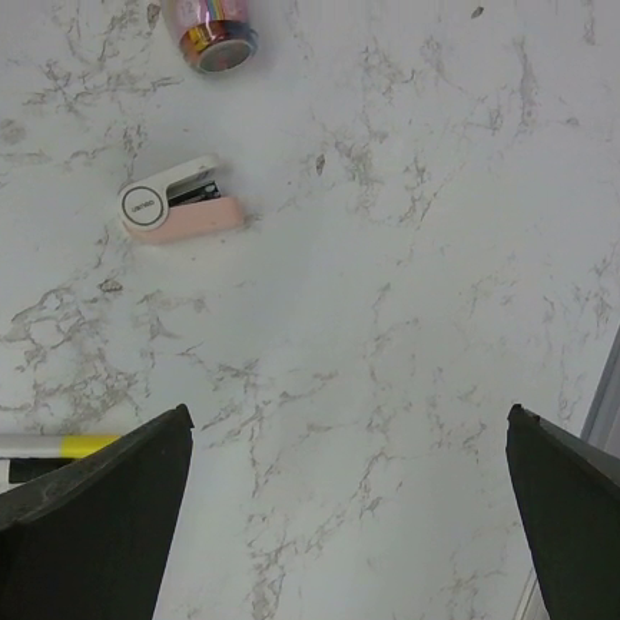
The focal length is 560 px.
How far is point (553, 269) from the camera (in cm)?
43.3
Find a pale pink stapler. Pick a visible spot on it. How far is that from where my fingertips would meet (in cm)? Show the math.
Where the fingertips would meet: at (346, 423), depth ≈ 14.9 cm
Pale pink stapler: at (176, 204), depth ≈ 31.4 cm
Forward = object depth - fingertip depth = 31.4 - 14.9 = 16.5 cm
Right of the fingertips ≈ -9.8 cm
Down from the fingertips ≈ -10.0 cm
Distance = √(forward² + right² + down²) = √(16.5² + (-9.8)² + (-10.0)²) = 21.6 cm
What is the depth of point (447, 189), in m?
0.399
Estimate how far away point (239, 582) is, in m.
0.345
